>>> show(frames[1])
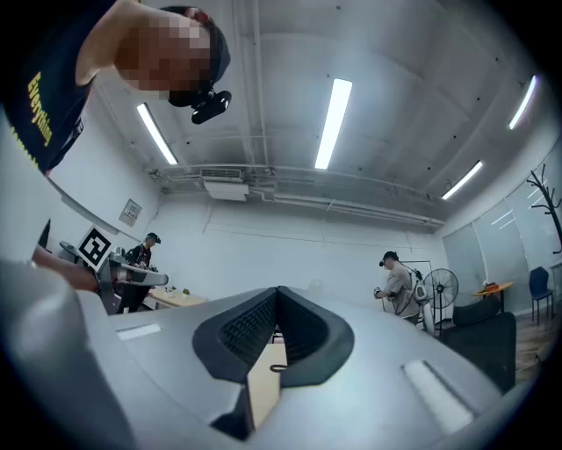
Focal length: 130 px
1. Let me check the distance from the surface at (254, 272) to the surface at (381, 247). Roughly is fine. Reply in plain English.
The surface at (254, 272) and the surface at (381, 247) are 2.8 m apart.
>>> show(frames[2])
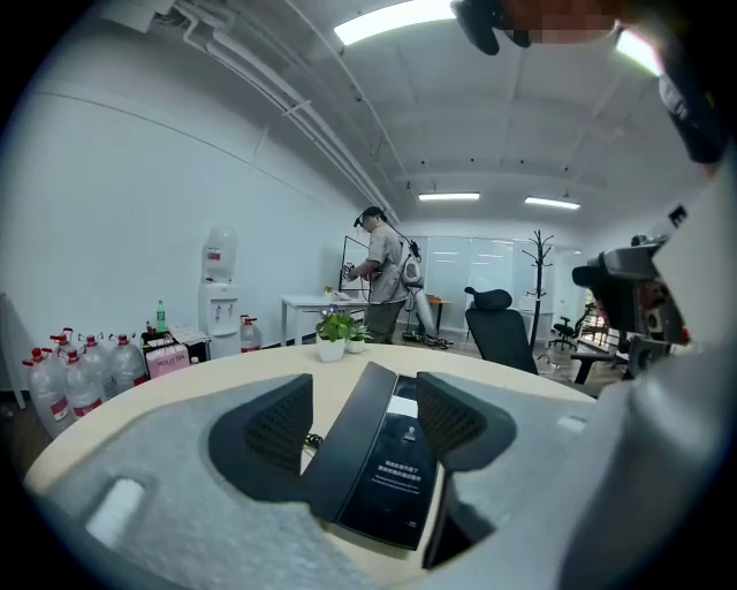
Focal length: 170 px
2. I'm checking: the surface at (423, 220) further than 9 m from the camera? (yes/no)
no
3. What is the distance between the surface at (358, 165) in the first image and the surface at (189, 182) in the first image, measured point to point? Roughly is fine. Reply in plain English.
In the real scene, the surface at (358, 165) in the first image and the surface at (189, 182) in the first image are separated by 4.3 m, point to point.
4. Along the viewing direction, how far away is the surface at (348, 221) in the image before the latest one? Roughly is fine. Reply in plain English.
The surface at (348, 221) in the image before the latest one has a depth from the camera of 2.9 m.
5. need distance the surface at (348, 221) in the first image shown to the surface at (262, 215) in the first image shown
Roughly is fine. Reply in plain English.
Taking depth into account, the surface at (348, 221) in the first image shown and the surface at (262, 215) in the first image shown are 2.0 m apart.
